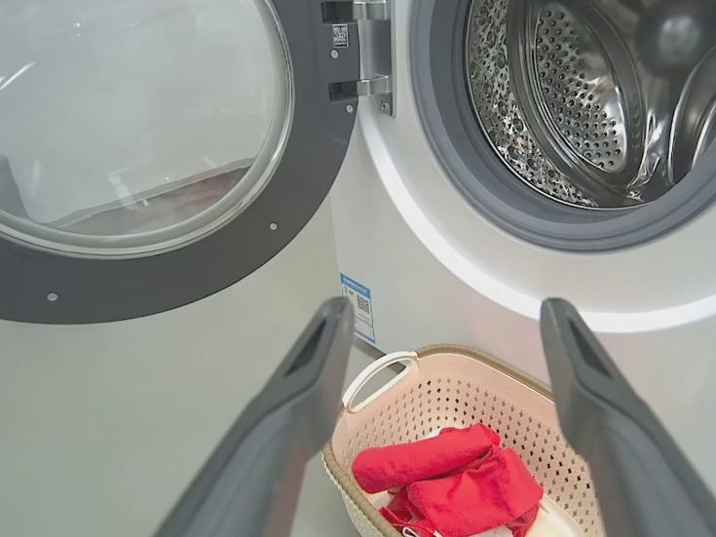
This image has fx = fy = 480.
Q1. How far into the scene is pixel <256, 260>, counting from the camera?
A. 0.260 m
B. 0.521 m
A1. B

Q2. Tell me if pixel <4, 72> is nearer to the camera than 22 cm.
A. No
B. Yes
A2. A

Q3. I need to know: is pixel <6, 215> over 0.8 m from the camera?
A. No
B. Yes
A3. A

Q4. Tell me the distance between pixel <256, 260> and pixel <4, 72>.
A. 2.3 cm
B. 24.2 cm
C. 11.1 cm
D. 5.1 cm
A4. B

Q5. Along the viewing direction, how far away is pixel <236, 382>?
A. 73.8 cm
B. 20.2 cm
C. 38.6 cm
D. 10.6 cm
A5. A

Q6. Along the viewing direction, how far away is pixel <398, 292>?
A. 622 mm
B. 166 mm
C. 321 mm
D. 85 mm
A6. A

